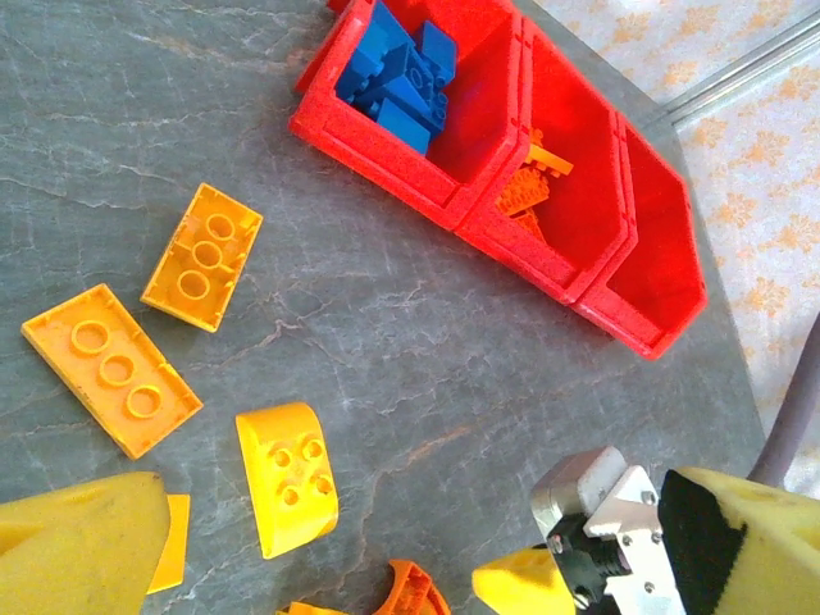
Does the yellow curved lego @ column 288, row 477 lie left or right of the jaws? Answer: Left.
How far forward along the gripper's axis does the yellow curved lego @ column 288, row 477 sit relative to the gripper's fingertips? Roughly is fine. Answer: ~0.09 m.
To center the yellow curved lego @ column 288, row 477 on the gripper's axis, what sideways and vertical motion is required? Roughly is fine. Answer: 0.05 m left, 0.09 m down.
